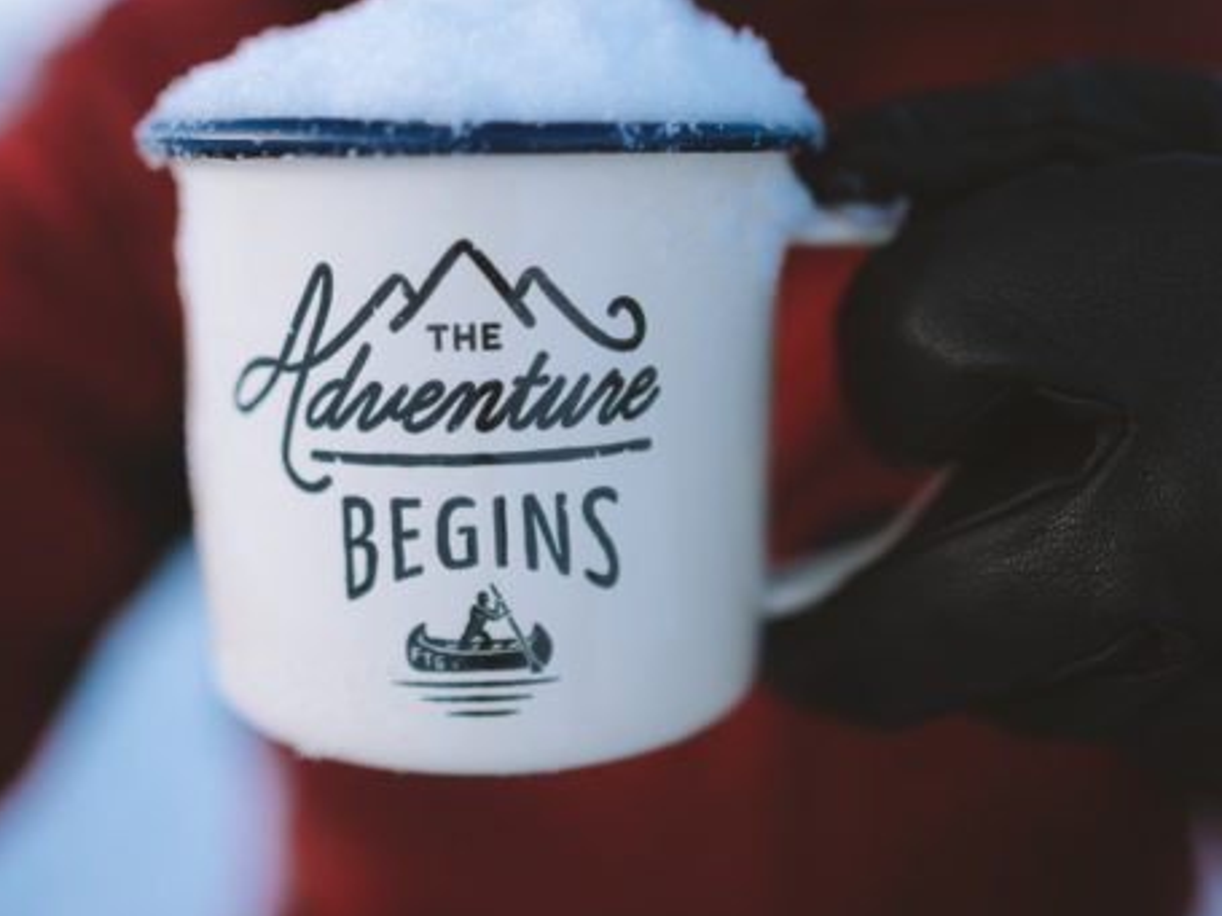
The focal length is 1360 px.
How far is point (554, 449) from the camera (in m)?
0.17
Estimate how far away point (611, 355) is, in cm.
17.2
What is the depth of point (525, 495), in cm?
17.2
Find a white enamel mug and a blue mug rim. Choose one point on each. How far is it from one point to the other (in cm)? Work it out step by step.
White enamel mug: pixel (484, 431), depth ~ 16.9 cm
Blue mug rim: pixel (455, 138), depth ~ 15.7 cm
Difference across the image ~ 3.4 cm
Depth difference = 16.9 - 15.7 = 1.2 cm
Total distance = sqrt(difference across the image**2 + depth difference**2) = sqrt(3.4**2 + 1.2**2) = 3.6 cm
